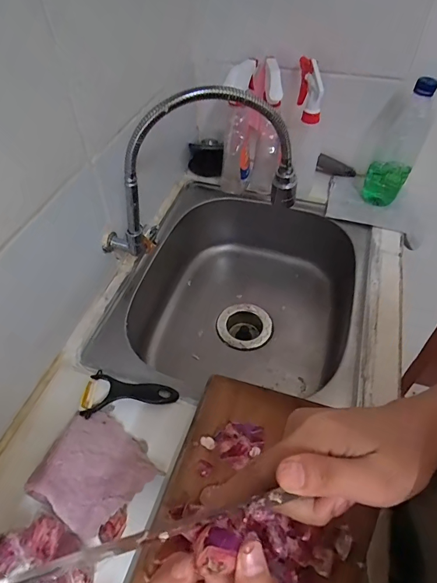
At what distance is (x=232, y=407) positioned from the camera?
18.68 inches

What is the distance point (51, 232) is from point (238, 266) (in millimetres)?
392

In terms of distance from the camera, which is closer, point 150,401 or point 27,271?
point 150,401

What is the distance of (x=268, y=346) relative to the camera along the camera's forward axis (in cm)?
73.2

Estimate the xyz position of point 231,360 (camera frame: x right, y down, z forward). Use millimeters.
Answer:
(24, 127, 715)

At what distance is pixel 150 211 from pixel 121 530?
61.4cm

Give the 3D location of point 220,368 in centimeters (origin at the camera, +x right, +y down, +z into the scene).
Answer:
(0.4, 14.1, 70.9)

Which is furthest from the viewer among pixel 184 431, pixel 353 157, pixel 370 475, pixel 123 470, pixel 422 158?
pixel 353 157

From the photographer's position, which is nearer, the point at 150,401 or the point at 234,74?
the point at 150,401

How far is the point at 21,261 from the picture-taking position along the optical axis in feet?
2.292

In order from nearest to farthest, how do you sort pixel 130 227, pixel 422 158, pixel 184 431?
pixel 184 431, pixel 130 227, pixel 422 158

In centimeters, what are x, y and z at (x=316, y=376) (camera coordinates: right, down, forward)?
(17.2, 15.0, 68.5)

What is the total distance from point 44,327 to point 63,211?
231 mm

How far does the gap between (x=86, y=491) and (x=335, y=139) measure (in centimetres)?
73.7

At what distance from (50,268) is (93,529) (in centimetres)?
45.7

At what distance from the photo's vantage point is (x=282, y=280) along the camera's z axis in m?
0.865

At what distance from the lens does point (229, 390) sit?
0.488 m

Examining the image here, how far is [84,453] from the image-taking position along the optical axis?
43.5 cm

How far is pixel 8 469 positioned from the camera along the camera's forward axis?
466 millimetres

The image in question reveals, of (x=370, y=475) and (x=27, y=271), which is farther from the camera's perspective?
(x=27, y=271)

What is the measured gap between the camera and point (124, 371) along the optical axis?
544 millimetres

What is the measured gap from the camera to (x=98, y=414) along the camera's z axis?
1.588 feet

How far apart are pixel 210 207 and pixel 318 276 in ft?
0.884
